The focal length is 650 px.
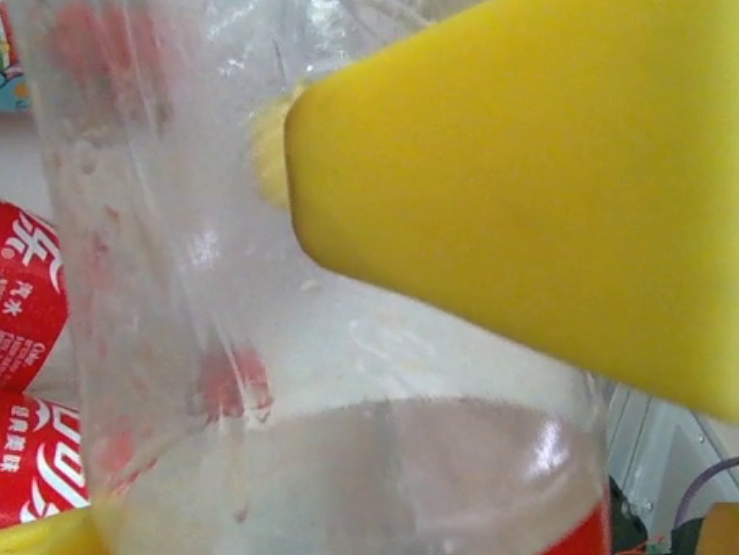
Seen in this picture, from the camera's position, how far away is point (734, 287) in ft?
0.12

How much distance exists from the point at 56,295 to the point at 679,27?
0.707 ft

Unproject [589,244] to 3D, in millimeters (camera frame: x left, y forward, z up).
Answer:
(-14, 41, 2)

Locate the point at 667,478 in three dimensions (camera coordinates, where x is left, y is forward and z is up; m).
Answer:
(-0.272, 0.567, -0.184)

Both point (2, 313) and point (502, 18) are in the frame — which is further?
point (2, 313)

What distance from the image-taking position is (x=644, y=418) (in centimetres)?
57.5

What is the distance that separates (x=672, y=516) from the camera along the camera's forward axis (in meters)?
0.55

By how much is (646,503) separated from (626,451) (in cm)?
4.7

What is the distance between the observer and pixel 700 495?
612 mm

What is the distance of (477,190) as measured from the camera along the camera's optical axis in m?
0.04

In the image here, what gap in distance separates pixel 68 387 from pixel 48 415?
0.02 m

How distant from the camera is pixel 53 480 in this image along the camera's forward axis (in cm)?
19.3

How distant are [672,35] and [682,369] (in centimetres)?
2.0

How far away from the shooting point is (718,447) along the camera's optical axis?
655mm

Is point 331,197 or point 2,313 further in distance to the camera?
point 2,313

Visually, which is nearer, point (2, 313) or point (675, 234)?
point (675, 234)

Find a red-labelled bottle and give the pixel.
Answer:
(367, 480)

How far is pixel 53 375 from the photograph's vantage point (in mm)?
220
